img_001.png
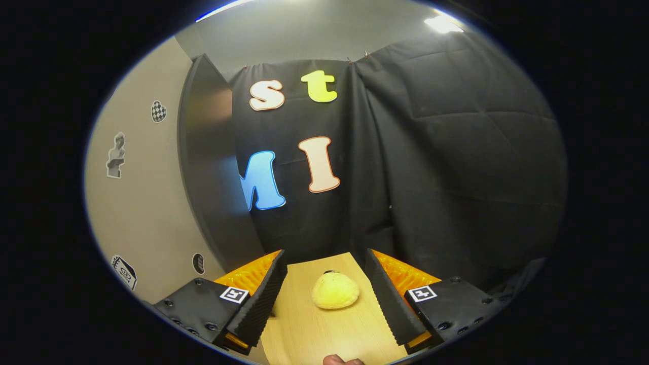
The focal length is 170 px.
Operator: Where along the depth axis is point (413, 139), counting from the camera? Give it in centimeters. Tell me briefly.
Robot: Roughly 63.2 centimeters from the viewpoint.
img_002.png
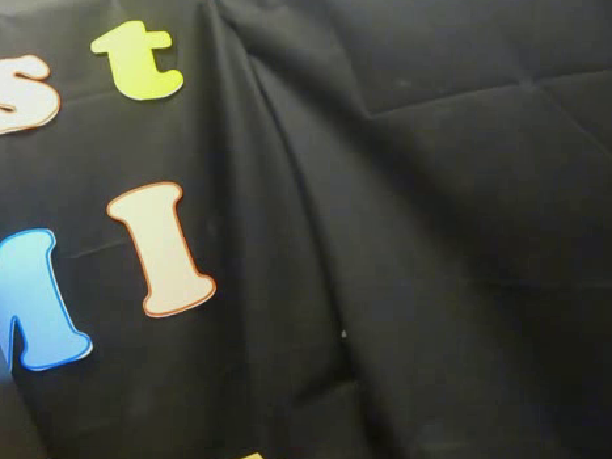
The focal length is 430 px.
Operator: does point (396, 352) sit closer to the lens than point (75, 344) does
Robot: nope
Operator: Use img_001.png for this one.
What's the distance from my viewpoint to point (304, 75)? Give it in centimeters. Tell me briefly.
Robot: Maybe 77.7 centimeters.
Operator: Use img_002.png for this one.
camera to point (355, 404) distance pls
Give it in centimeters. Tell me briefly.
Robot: Depth: 90.2 centimeters.
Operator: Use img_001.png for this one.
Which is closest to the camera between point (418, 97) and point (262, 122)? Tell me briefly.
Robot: Point (418, 97).
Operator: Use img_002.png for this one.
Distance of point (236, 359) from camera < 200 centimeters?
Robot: yep
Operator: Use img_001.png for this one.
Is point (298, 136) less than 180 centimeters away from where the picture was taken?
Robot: yep
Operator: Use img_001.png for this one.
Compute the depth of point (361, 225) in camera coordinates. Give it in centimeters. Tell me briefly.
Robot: Close to 87.1 centimeters.
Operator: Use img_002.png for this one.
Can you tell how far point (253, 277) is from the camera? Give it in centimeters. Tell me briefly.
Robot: I'd say 92.9 centimeters.
